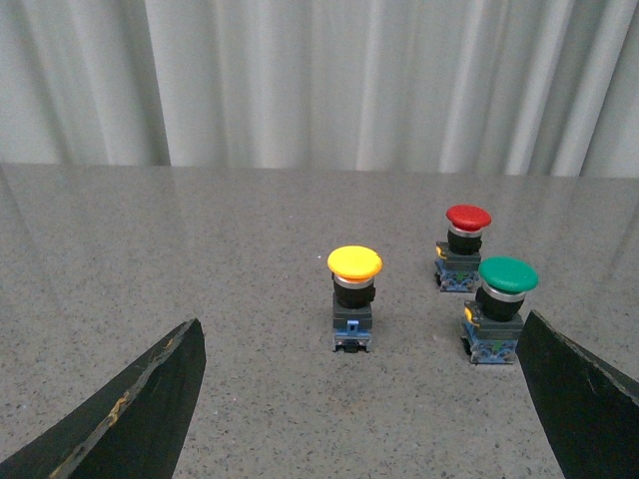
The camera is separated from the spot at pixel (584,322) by 34.0 cm.
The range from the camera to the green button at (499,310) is 27.2 cm.
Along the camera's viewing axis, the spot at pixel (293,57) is 60.9 cm out.
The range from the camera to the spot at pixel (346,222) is 50.3 cm.
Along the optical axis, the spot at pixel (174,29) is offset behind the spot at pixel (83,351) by 27.9 cm.
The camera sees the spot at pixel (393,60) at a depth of 60.1 cm.
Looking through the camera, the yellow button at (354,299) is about 28.3 cm away.
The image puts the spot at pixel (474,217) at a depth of 34.3 cm.
